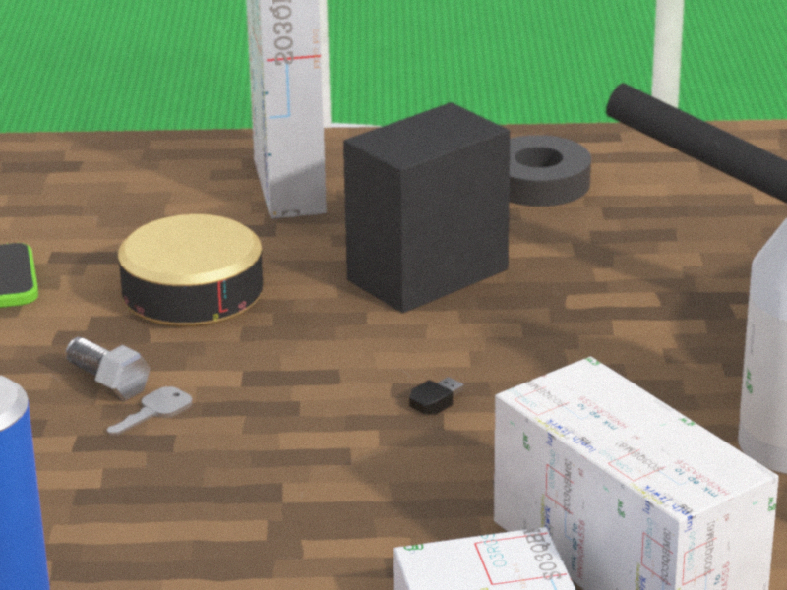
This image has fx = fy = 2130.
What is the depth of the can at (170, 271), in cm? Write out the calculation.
Physical span ≈ 8.4 cm
Edges: (120, 276), (262, 264)
Apparent span = √((262 - 120)² + (276 - 264)²) = 143 px
Distance = focal length · physical span / apparent span = 2130 · 8.4 / 143 = 125.1 cm
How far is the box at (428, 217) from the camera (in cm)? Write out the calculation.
Physical span ≈ 11.4 cm
Edges: (425, 111), (431, 300)
Apparent span = √((431 - 425)² + (300 - 111)²) = 189 px
Distance = focal length · physical span / apparent span = 2130 · 11.4 / 189 = 128.5 cm
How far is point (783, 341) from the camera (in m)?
1.07
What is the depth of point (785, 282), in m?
1.06
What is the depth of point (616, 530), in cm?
98.7
